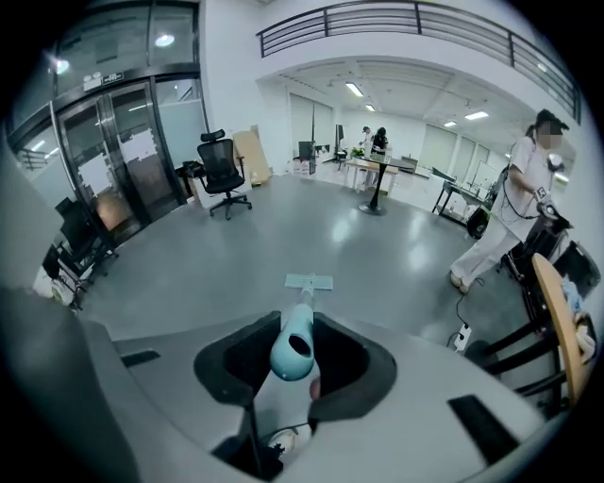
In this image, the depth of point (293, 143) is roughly 3.87 m.
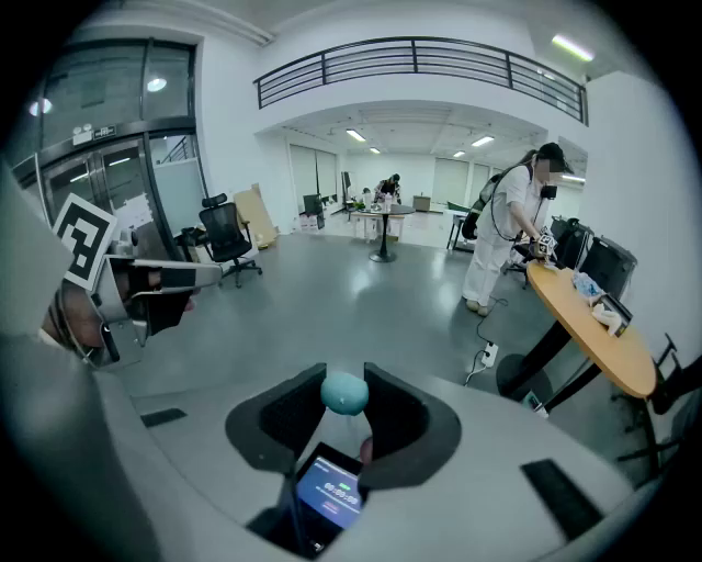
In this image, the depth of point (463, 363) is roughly 0.99 m.
